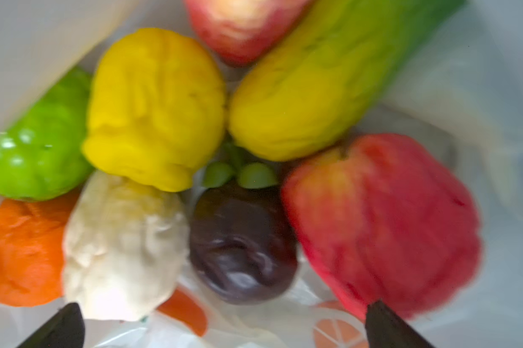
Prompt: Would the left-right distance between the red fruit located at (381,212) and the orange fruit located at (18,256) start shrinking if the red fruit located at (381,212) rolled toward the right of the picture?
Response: No

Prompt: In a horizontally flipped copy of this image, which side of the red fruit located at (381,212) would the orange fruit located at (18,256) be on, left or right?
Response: Right

